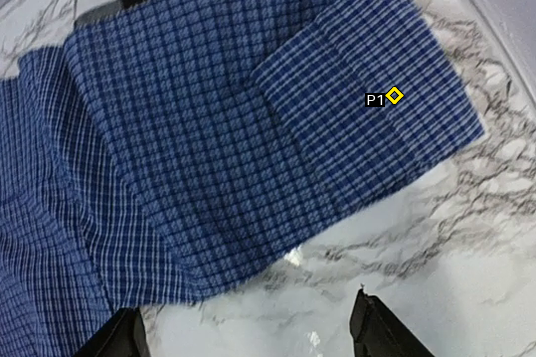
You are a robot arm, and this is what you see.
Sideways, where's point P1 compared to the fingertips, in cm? 9.0 to the right
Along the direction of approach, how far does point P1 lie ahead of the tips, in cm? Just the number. 11.5
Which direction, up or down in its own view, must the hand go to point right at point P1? up
